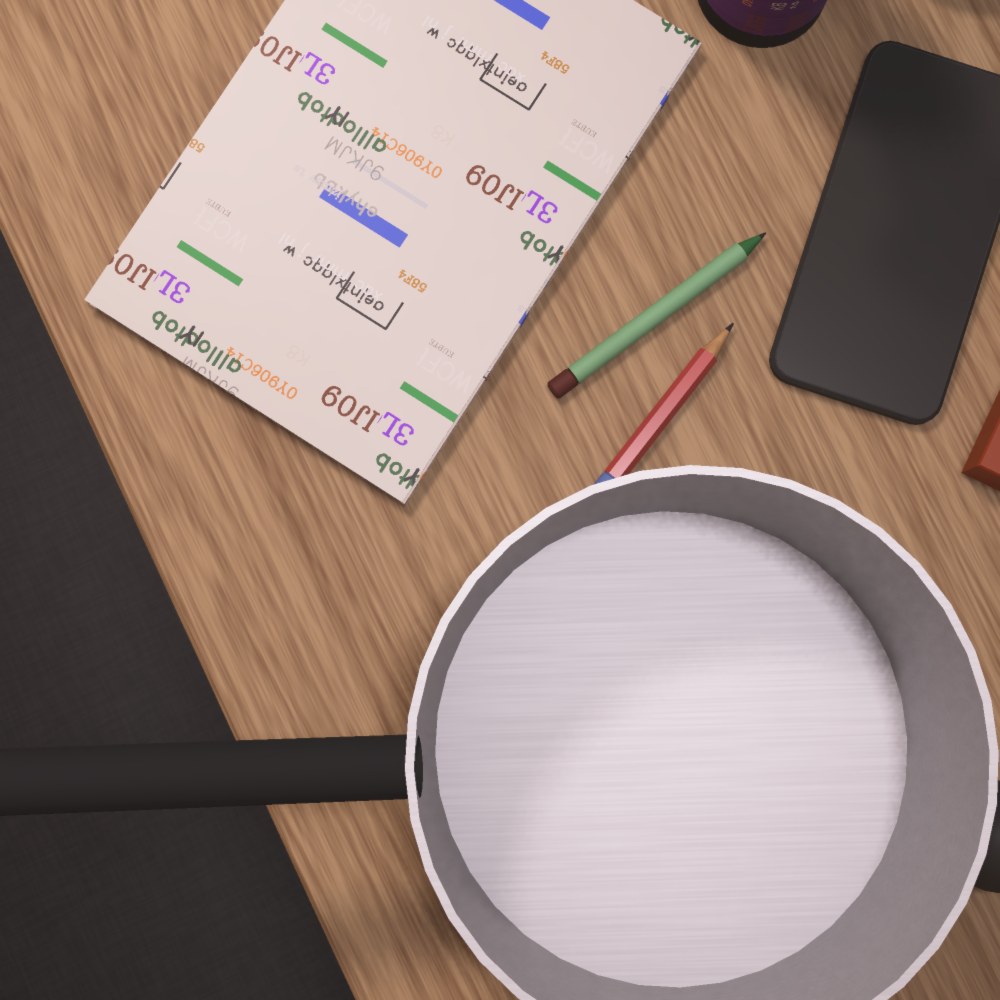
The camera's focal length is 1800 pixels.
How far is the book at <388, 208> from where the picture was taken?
Roughly 0.73 meters from the viewpoint.
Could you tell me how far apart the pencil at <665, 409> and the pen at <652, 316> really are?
They're about 0.04 meters apart.
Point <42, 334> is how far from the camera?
Point <42, 334> sits about 1.48 meters away.
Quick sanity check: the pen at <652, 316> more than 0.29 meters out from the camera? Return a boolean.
True
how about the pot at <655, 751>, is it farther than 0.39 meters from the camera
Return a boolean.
True
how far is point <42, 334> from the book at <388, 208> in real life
About 0.82 meters.
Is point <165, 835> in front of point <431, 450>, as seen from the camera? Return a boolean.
False
